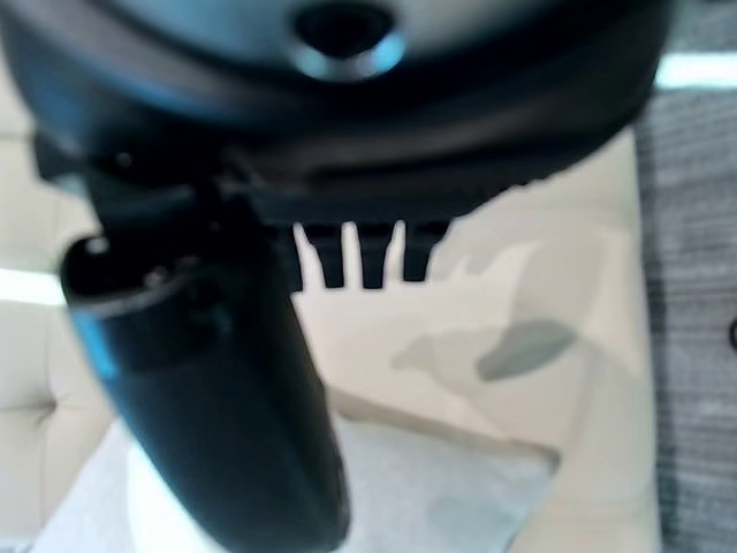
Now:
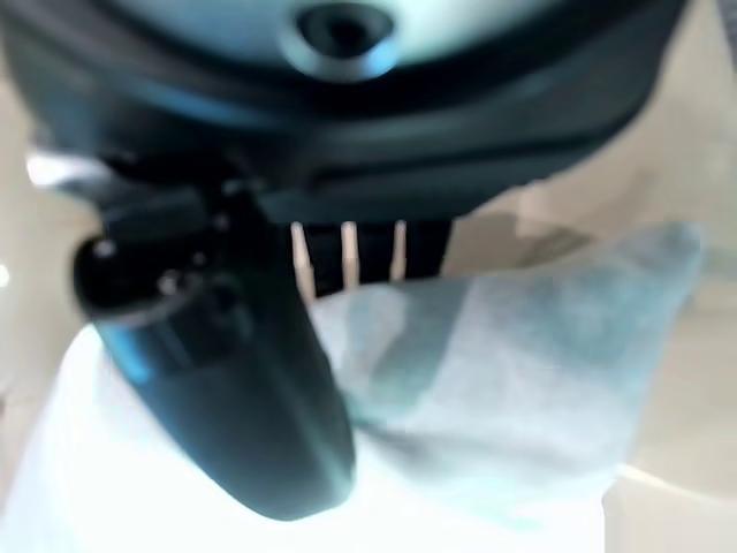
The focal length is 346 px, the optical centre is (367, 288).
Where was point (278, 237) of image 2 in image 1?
on the gripper
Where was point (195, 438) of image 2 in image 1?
on the gripper
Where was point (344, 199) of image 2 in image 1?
on the gripper
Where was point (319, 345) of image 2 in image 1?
on the gripper
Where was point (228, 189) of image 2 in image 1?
on the gripper
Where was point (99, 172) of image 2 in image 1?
moved
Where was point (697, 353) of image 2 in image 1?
out of view
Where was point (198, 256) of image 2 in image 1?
on the gripper
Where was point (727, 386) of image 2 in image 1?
out of view
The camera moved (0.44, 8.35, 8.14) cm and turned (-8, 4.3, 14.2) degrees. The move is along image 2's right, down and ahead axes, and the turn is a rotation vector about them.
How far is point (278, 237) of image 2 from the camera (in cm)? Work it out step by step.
Same point in image 1: it moves with the camera, so can't triangulate
Estimated depth ≈ 6.8 cm
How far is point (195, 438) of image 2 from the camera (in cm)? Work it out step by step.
Same point in image 1: it moves with the camera, so can't triangulate
Estimated depth ≈ 6.5 cm
